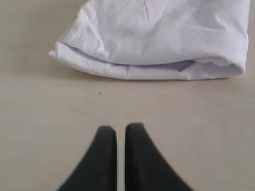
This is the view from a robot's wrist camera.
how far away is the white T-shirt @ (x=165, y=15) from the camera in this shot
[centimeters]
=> 42.6
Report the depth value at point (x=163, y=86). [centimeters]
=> 39.3
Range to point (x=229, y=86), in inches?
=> 14.7
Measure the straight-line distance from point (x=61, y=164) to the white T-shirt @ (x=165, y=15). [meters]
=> 0.216
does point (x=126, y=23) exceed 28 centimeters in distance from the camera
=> yes
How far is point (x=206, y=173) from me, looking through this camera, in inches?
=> 12.0
